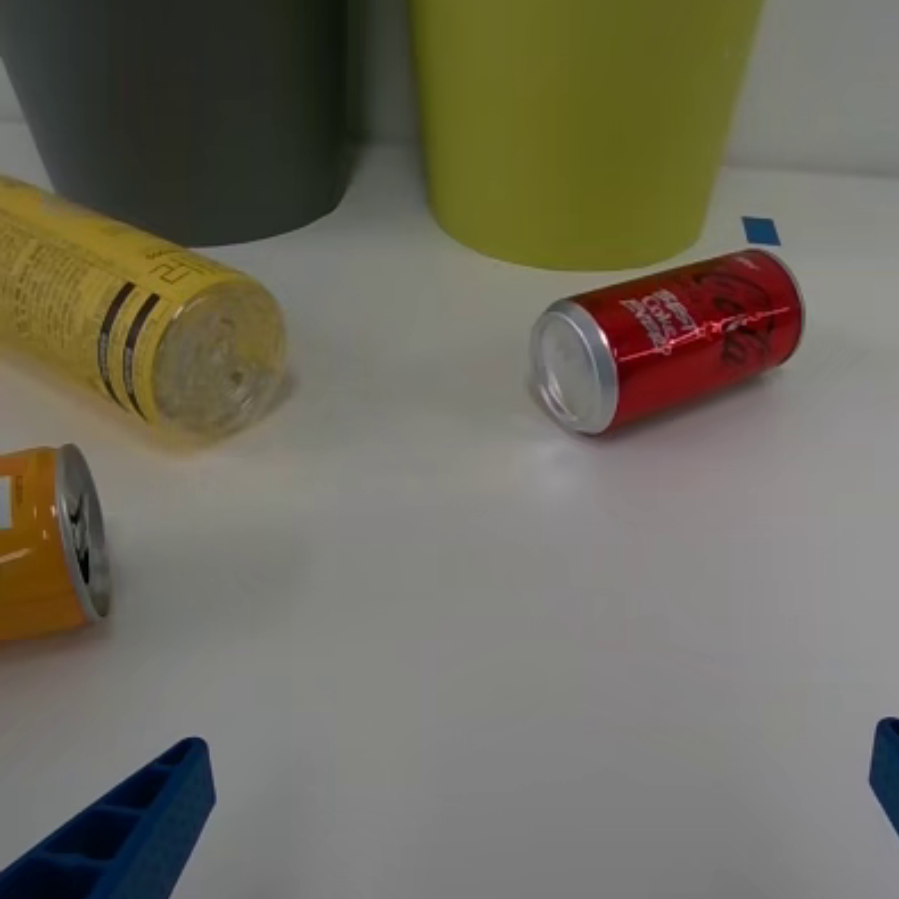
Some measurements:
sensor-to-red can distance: 33.3cm
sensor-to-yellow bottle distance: 29.5cm
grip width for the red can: 5.1cm
